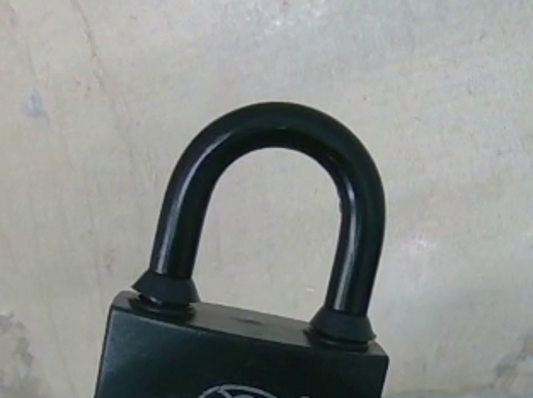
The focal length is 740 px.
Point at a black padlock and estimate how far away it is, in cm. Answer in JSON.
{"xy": [237, 393], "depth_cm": 13.4}
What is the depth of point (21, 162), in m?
0.397
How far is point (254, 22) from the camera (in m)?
0.297
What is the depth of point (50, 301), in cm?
44.0
